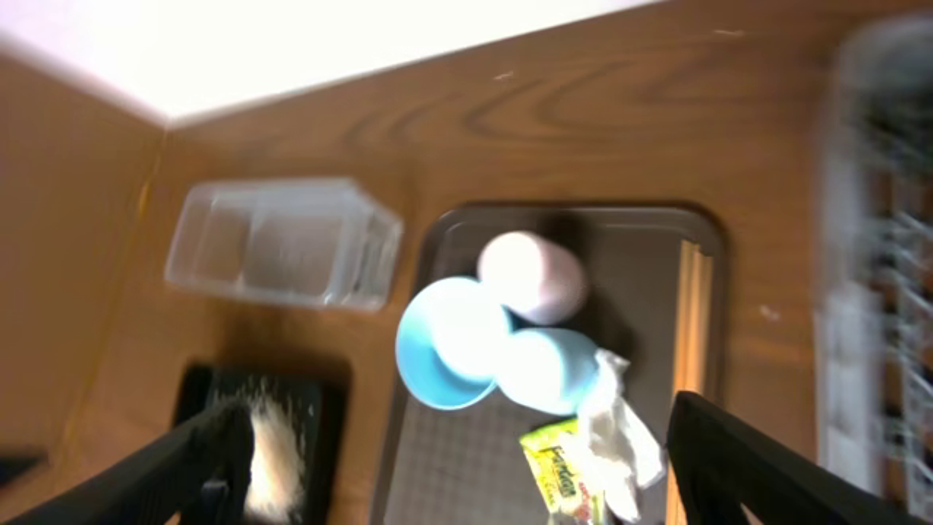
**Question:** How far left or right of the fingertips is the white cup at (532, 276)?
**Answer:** Right 5 cm

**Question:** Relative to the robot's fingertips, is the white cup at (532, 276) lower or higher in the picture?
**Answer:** Higher

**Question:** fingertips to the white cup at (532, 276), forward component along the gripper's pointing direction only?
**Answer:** 26 cm

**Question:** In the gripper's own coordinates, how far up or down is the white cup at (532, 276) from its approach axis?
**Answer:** Down 10 cm

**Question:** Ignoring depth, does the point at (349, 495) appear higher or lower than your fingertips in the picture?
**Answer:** Lower

